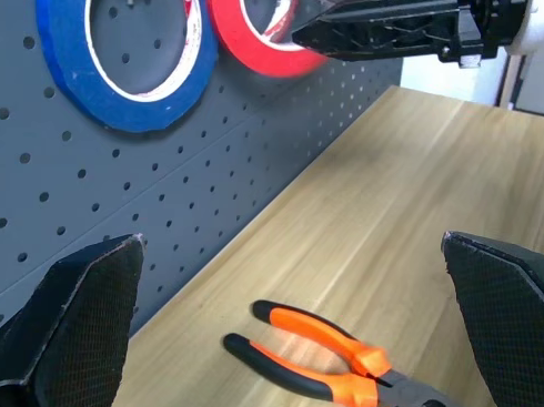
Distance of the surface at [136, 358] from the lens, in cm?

It's 30.8 cm away.

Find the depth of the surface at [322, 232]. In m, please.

Its depth is about 0.400 m.

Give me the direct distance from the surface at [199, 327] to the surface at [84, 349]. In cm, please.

Looks like 26.7 cm.

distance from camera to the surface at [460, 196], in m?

The camera is 0.433 m from the surface at [460, 196].

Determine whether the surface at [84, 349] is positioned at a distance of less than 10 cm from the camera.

yes

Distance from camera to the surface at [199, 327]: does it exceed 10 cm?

yes

